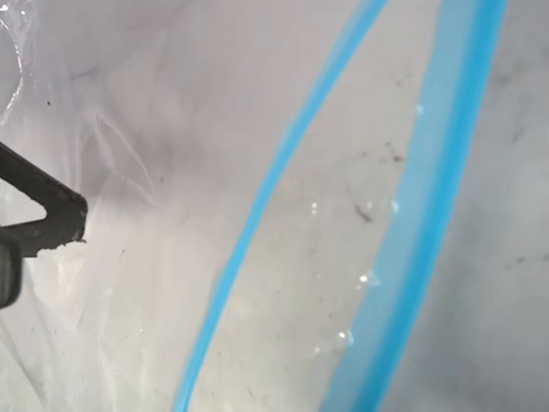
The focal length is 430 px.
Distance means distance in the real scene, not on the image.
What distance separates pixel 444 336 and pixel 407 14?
0.08m

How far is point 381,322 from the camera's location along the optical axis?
0.12m

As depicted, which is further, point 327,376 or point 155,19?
point 155,19

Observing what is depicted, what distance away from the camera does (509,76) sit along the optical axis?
11.9cm

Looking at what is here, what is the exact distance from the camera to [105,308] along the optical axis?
0.18 meters

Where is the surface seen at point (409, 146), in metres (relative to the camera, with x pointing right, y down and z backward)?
(0.033, -0.014, -0.127)

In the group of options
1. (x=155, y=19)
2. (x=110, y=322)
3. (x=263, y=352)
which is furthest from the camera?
(x=155, y=19)

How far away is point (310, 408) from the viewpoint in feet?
0.41

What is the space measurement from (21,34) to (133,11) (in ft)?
0.46

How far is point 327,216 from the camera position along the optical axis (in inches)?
5.27

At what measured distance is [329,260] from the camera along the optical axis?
13.1 centimetres

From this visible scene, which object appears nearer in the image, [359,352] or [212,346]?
[359,352]

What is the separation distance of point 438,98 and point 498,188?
0.03m

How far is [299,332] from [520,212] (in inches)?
2.34

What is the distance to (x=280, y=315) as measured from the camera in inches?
5.30

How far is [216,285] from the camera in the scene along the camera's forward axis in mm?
150

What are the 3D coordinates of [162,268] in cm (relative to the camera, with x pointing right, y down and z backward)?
(-4.5, 2.3, -16.4)

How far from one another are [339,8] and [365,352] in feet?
0.32

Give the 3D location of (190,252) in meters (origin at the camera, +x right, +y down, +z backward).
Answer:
(-0.032, 0.017, -0.158)

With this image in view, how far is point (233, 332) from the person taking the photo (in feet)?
0.47

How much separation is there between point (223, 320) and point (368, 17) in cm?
9.8

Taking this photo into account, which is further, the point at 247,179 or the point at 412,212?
the point at 247,179

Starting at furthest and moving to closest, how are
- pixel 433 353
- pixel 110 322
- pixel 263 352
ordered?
1. pixel 110 322
2. pixel 263 352
3. pixel 433 353
